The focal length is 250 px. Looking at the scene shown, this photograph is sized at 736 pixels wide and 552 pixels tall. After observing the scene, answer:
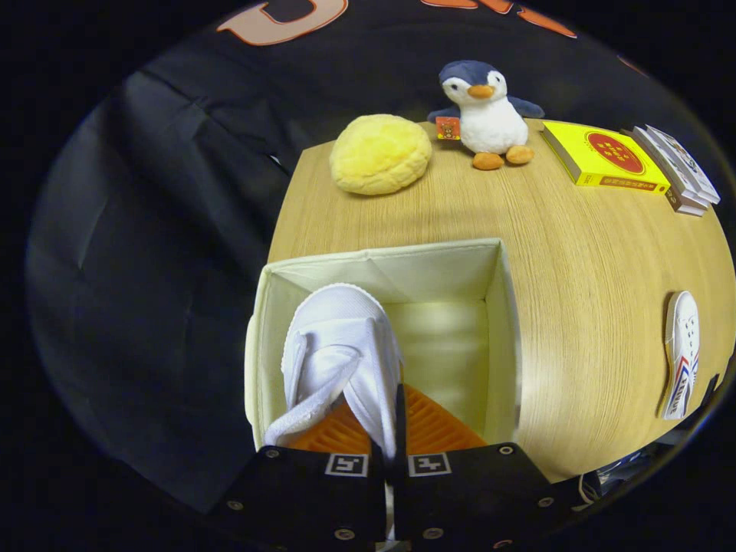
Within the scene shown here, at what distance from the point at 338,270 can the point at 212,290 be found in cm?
66.6

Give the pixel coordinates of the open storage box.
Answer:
(503, 322)

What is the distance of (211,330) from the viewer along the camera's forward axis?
0.644 m

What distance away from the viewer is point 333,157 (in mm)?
358

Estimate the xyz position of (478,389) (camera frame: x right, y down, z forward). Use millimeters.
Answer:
(127, 153, 246)

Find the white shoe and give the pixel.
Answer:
(337, 353)

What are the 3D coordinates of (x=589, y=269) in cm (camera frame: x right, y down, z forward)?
(30.3, -1.5, 24.8)

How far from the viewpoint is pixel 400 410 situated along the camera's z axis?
4.04 inches

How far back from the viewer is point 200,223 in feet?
2.222

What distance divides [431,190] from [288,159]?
2.131 feet

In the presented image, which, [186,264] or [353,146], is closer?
[353,146]

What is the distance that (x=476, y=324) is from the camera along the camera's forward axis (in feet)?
0.884

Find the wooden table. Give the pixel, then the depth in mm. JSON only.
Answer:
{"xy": [579, 253], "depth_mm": 261}

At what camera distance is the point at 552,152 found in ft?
1.049

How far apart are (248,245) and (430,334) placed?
0.757 m

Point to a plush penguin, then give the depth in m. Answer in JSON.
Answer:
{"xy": [487, 115], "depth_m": 0.276}

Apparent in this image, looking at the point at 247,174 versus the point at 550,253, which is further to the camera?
the point at 247,174

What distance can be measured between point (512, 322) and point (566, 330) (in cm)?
20.1

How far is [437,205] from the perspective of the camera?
368mm

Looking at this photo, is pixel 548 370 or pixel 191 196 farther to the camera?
pixel 191 196

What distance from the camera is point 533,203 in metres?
0.309

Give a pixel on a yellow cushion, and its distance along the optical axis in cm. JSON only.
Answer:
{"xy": [379, 153], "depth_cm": 32.2}
